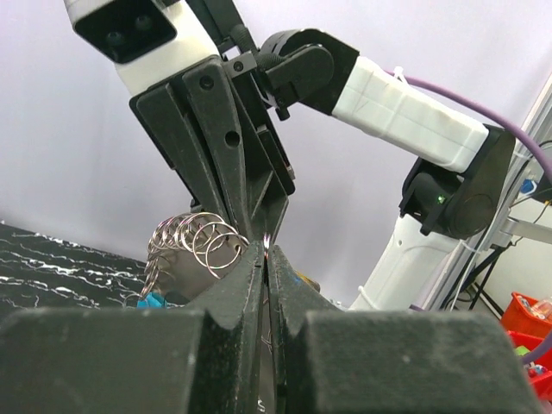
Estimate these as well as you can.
Question: Please report the distance between the lens and the spot at (208, 227). Reply in plain English.
Answer: It's about 17.7 cm away.

Question: Of the two, the spot at (386, 195) and the spot at (396, 392), which is closest to the camera? Reply in plain English.
Answer: I'd say the spot at (396, 392).

Question: In terms of distance to the camera, which is greater: the spot at (404, 84) or the spot at (112, 100)? Reply in plain English.
Answer: The spot at (112, 100) is farther.

Question: Let me know the depth of the spot at (15, 121). Reply in plain English.
Answer: Depth: 69.1 cm.

Question: what is distance of the spot at (374, 304) to the camera
Reply in plain English.
Answer: Maybe 45.0 cm.

